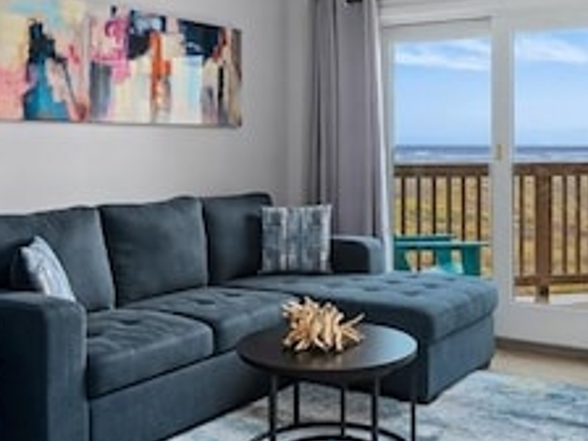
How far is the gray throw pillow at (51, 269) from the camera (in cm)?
312.5
